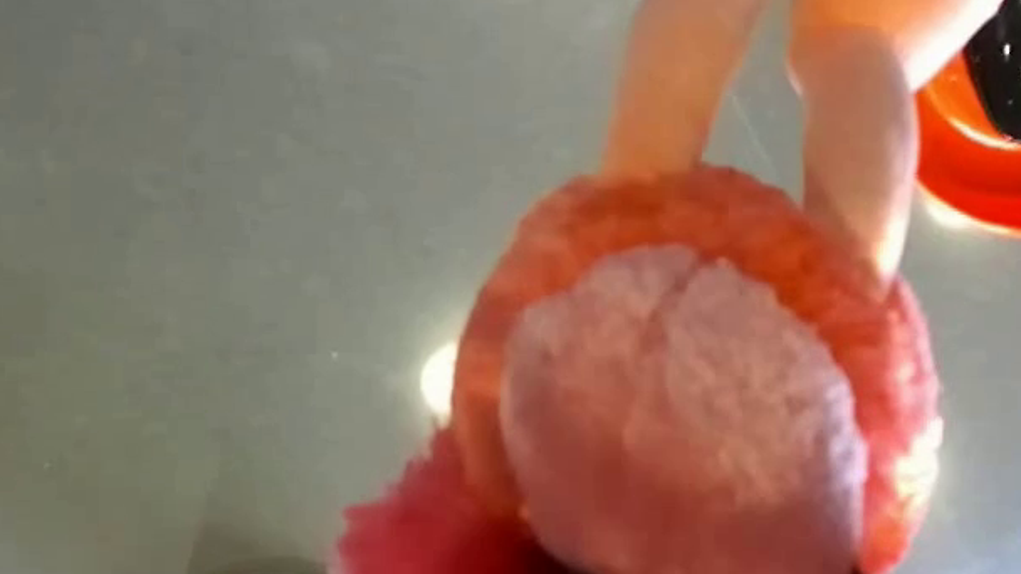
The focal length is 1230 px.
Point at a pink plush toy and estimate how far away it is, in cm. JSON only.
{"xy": [679, 453], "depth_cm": 14.5}
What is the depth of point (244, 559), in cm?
71.8
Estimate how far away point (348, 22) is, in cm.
50.6
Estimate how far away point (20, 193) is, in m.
0.56
